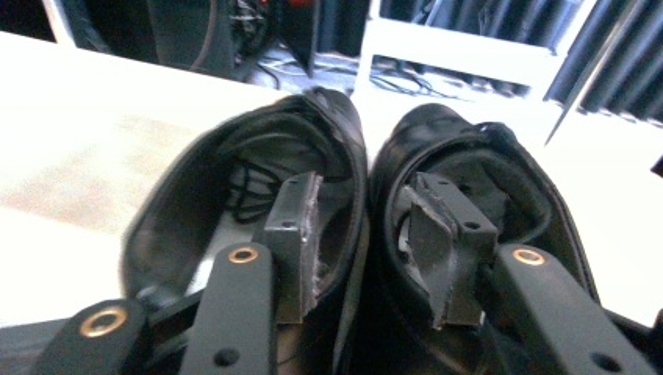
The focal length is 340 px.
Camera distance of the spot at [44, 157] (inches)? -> Approximately 10.3 inches.
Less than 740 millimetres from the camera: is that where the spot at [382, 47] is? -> no
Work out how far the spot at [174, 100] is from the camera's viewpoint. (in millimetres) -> About 340 millimetres from the camera.
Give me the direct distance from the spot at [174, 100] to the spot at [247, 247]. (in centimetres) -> ~31.7 centimetres
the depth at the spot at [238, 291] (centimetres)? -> The camera is 6.0 centimetres from the spot at [238, 291].
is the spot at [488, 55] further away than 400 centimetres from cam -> no
